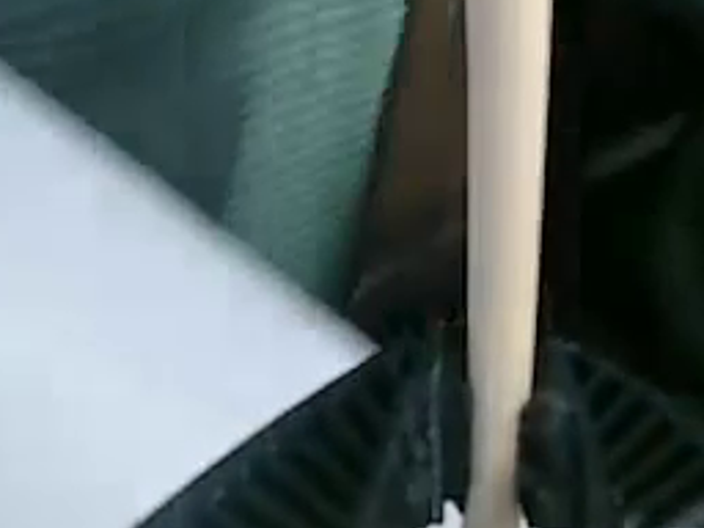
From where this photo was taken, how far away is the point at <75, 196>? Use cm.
64.4 centimeters
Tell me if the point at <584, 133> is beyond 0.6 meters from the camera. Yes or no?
yes
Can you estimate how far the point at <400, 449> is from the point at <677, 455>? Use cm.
2.5 centimeters
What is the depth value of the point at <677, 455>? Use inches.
4.2 inches
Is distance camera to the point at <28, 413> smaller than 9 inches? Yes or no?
no
